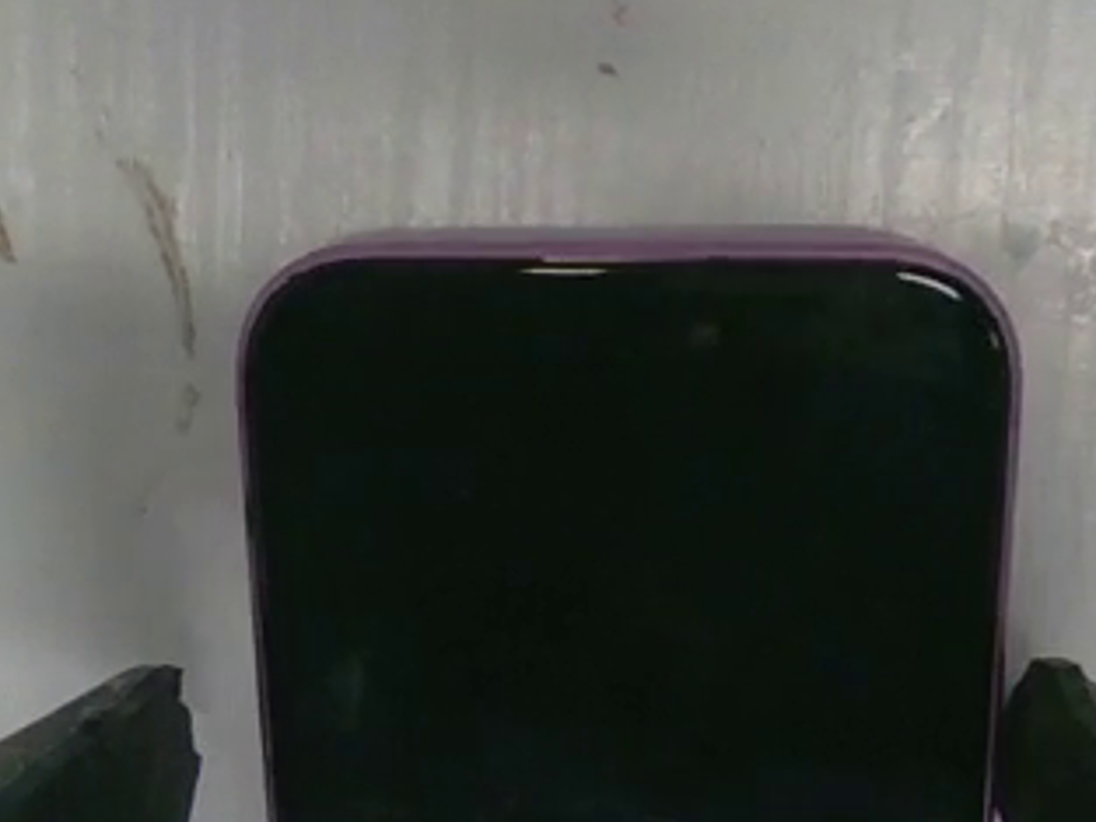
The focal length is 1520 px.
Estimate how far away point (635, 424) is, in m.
0.141
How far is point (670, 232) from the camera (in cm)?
14.3
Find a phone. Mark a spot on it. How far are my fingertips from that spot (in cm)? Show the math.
Where the fingertips would meet: at (605, 698), depth ≈ 14.9 cm
Phone: at (632, 466), depth ≈ 14.2 cm
Forward = object depth − fingertip depth = 14.2 − 14.9 = -0.7 cm
Right of the fingertips ≈ 0.3 cm
Down from the fingertips ≈ -2.2 cm
Distance = √(forward² + right² + down²) = √((-0.7)² + 0.3² + (-2.2)²) = 2.3 cm
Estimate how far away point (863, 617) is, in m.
0.144
